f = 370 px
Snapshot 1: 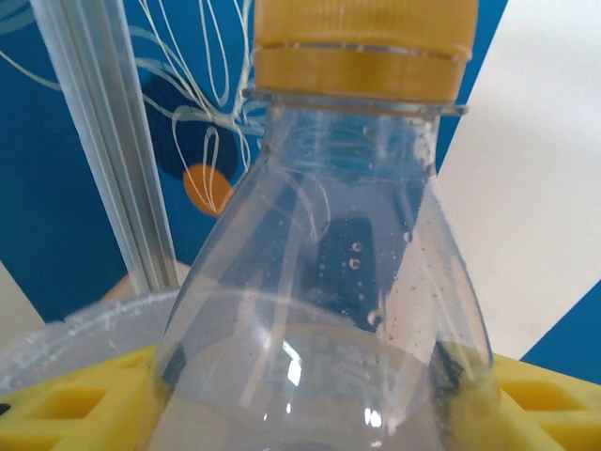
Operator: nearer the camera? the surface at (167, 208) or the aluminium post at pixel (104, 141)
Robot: aluminium post at pixel (104, 141)
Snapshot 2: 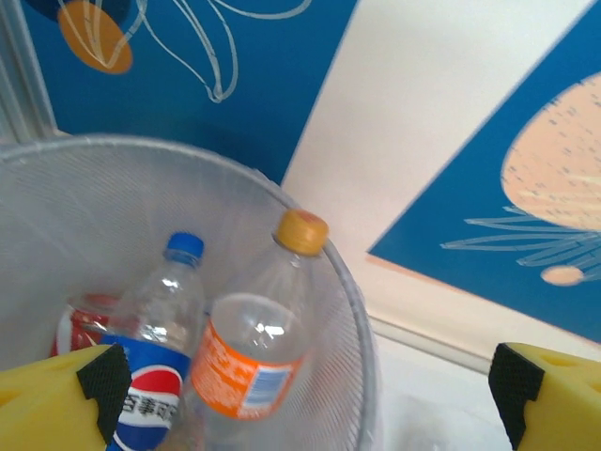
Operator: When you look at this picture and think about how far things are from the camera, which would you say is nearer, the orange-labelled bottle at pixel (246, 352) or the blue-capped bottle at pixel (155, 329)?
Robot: orange-labelled bottle
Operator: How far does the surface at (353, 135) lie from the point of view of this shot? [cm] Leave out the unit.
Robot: 31.7
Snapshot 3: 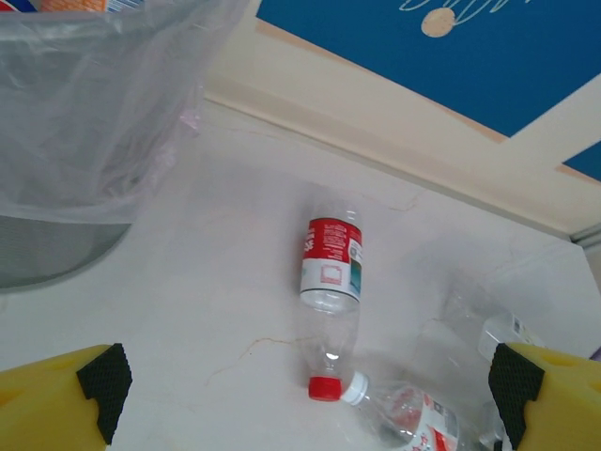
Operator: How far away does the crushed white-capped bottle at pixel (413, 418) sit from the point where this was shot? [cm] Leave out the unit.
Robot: 36.0
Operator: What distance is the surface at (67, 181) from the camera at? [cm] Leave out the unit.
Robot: 17.6
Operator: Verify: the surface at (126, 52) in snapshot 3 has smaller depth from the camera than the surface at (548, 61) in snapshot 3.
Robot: yes
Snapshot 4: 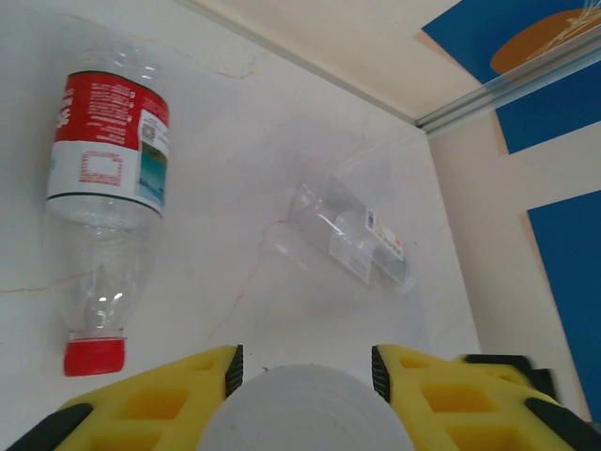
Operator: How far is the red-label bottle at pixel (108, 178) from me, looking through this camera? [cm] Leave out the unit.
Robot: 22.4
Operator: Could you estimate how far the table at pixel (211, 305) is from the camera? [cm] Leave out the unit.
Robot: 31.1
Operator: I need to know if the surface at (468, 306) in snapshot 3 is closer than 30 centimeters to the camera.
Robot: no
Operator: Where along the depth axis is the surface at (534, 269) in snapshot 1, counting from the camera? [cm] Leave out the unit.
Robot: 26.1
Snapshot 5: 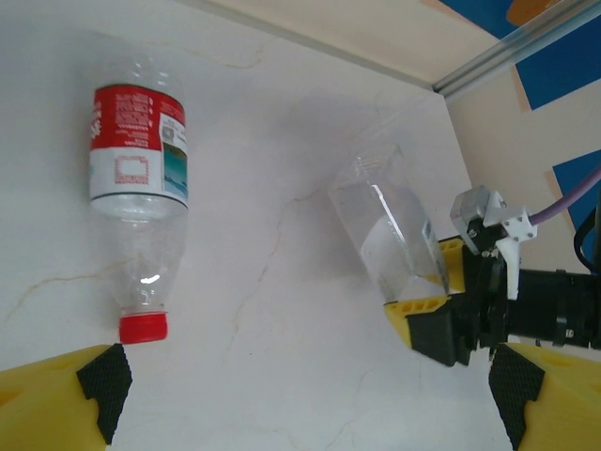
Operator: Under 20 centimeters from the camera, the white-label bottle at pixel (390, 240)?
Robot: no
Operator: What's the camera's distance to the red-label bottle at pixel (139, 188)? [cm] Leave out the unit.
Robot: 26.0
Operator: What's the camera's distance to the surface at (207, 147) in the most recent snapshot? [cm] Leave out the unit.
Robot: 37.0
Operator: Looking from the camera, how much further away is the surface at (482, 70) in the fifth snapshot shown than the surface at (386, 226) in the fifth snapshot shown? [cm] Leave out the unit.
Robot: 40.7
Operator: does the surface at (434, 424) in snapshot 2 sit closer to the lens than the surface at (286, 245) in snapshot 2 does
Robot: no
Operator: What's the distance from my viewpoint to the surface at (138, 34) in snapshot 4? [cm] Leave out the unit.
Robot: 33.6
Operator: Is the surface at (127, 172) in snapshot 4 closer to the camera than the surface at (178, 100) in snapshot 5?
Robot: yes
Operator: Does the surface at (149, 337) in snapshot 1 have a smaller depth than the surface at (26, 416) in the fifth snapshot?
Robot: no
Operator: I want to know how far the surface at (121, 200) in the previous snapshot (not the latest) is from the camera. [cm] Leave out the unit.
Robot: 22.7
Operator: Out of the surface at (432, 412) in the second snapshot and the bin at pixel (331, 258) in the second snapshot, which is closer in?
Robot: bin at pixel (331, 258) in the second snapshot
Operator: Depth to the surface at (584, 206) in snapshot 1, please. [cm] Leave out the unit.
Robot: 22.1
